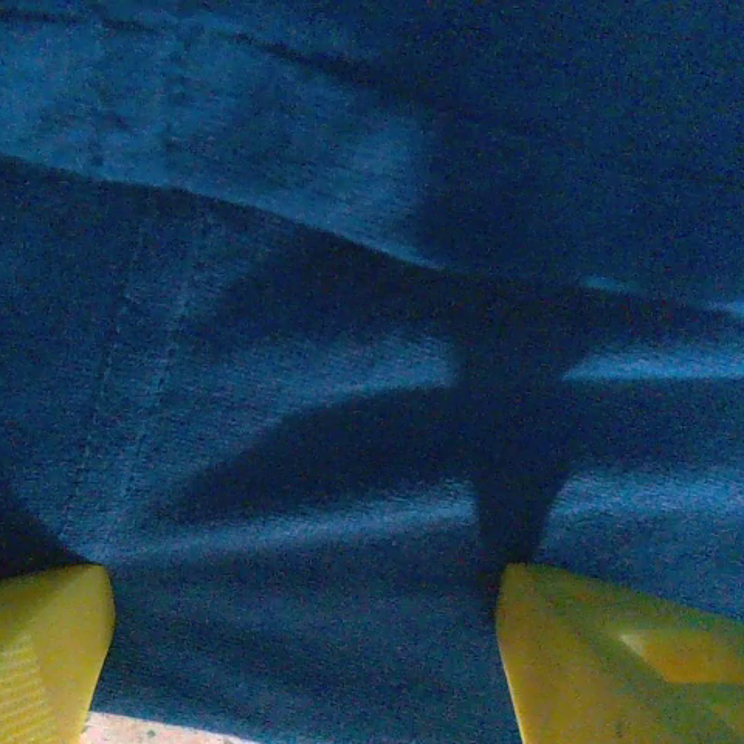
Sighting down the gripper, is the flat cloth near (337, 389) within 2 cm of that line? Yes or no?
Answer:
No
